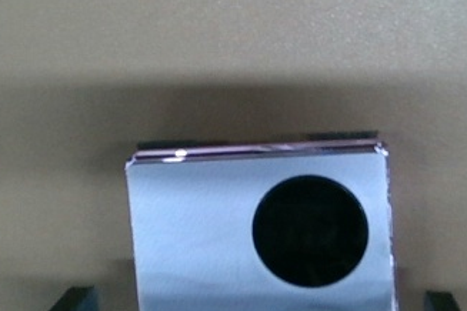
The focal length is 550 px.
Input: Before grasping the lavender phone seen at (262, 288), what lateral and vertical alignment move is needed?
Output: left: 0.000 m, up: 0.009 m
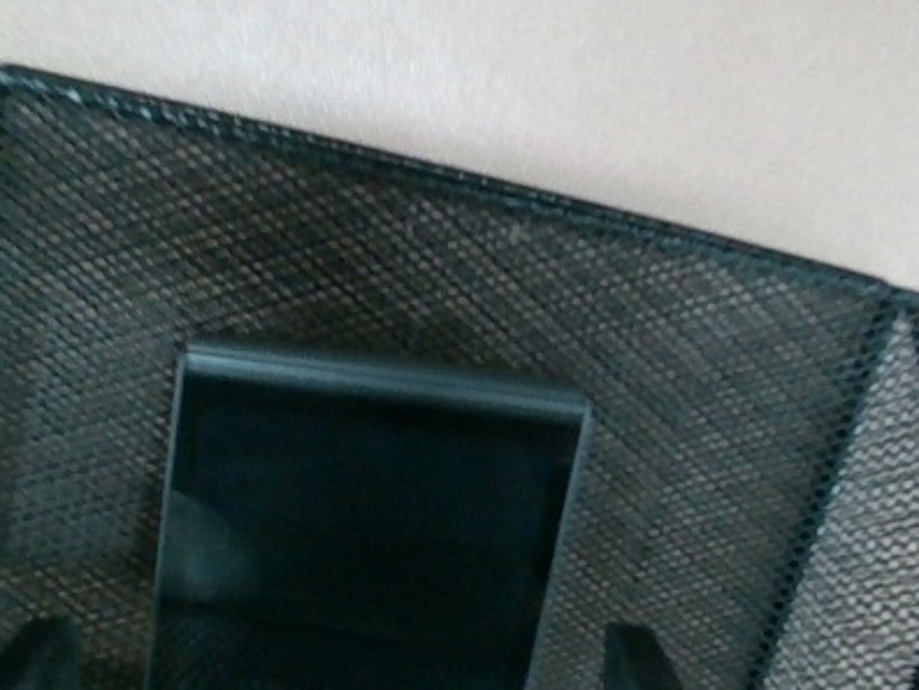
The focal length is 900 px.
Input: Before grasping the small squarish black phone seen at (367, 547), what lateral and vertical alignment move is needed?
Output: right: 0.003 m, up: 0.014 m
